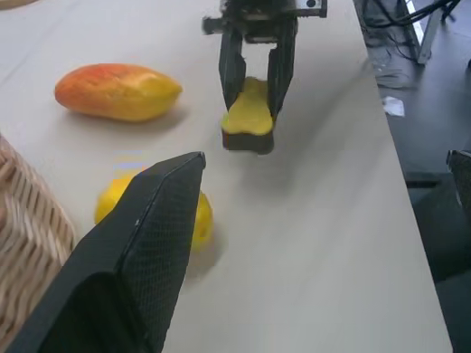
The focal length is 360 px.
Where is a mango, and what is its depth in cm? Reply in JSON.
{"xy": [115, 90], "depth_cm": 30.3}
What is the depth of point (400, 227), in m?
0.251
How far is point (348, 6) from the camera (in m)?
0.491
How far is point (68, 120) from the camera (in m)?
0.340
